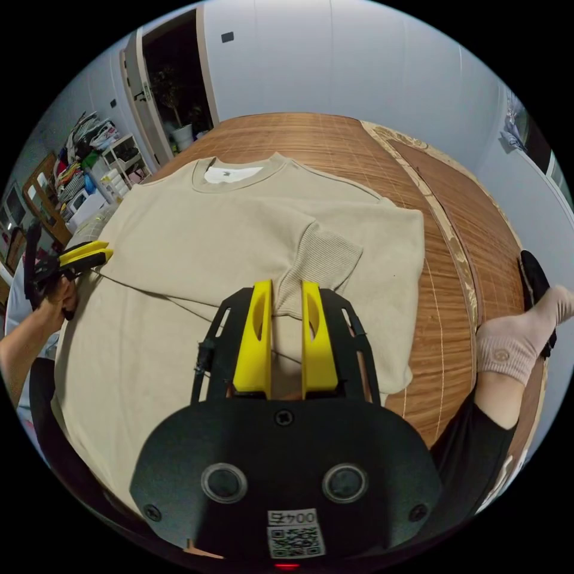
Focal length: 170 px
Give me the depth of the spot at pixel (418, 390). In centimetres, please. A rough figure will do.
Approximately 14 centimetres.
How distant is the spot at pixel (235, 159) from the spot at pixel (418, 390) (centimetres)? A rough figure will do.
Approximately 59 centimetres.
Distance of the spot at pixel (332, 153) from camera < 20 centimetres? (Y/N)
N.
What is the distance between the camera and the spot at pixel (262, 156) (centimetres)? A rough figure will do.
Approximately 35 centimetres.
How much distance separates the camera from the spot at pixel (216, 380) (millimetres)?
Approximately 60 millimetres.
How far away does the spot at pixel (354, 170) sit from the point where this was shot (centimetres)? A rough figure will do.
Approximately 31 centimetres.
